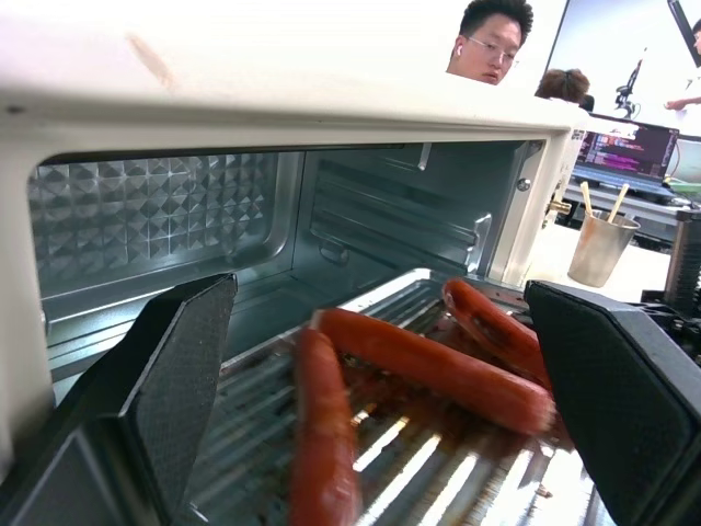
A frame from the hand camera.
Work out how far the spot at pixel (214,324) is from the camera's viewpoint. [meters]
0.088 m
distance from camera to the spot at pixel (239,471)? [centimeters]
15.2 cm
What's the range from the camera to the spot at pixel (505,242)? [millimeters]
279 mm
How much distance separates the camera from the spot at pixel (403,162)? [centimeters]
31.3 cm
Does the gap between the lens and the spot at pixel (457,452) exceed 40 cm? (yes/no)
no
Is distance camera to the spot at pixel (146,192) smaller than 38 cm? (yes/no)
yes
